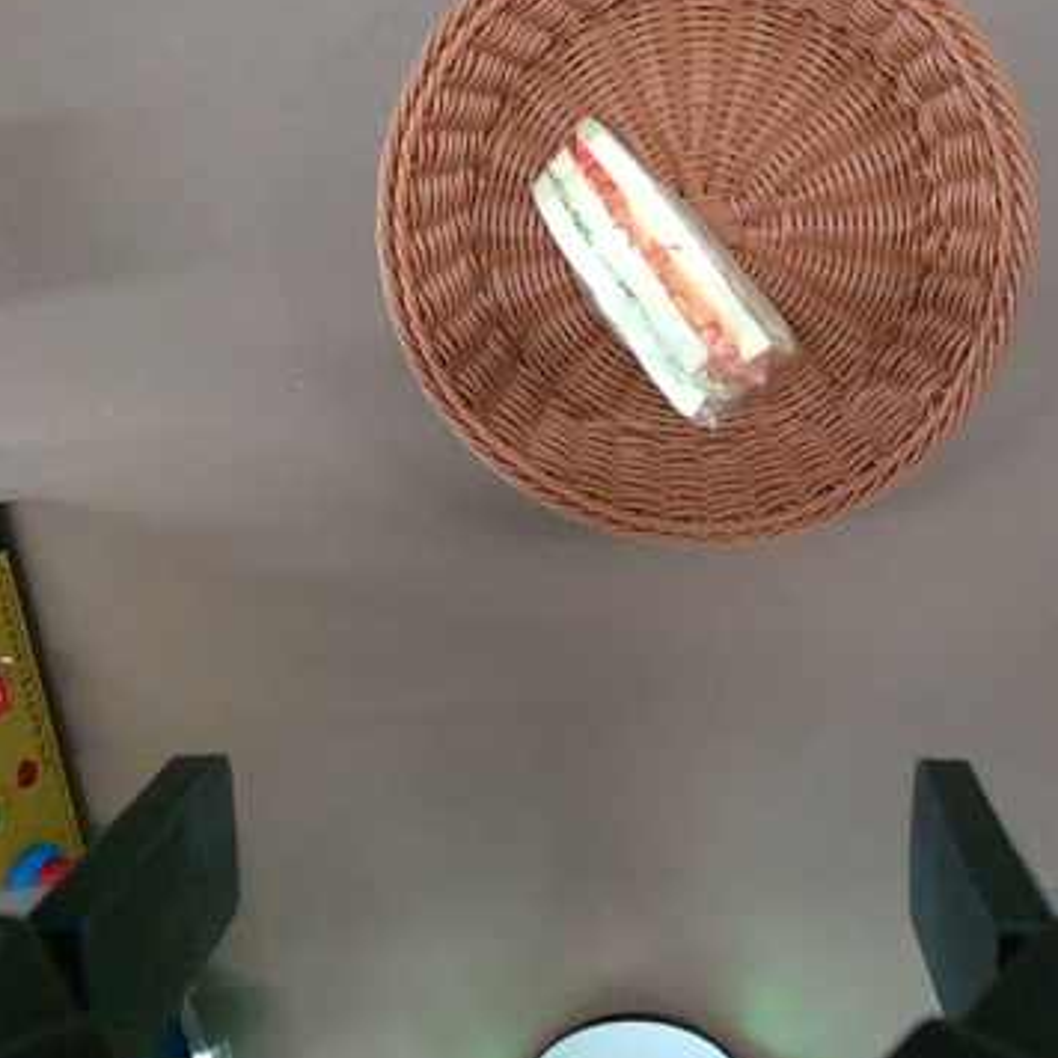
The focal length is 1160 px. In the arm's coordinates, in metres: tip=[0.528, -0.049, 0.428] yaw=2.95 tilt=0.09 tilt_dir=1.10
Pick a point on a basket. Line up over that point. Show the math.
Basket: pixel (488, 123)
Spot straight below the gripper: (653, 334)
Error right in the picture ~ -0.079 m
Error up in the picture ~ 0.085 m
Picture right, in the arm's axes = (cos(yaw), sin(yaw)) = (cos(2.95), sin(2.95)) = (-0.982, 0.190)
Picture up, in the arm's axes = (-sin(yaw), cos(yaw)) = (-0.190, -0.982)
Move = error right * picture right + error up * picture up = -0.079 * (-0.982, 0.190) + 0.085 * (-0.190, -0.982) = (0.061, -0.098) m
New position = tip + move = (0.528, -0.049) + (0.061, -0.098) = (0.589, -0.147) m
Length of the move = sqrt(0.061**2 + (-0.098)**2) = 0.115 m
Lined up to begin with (within 0.02 m)? 0.115 >= 0.02, so no
